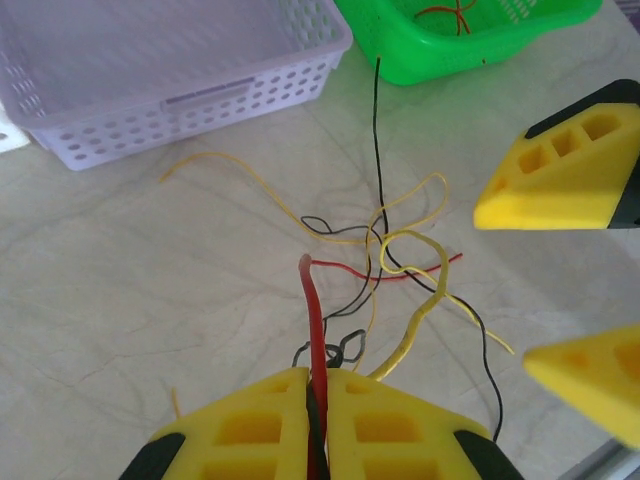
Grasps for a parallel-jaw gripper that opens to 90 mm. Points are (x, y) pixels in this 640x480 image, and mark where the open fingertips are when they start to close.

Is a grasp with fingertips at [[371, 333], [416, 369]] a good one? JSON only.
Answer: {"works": true}

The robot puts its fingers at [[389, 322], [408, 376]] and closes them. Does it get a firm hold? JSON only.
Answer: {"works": true}

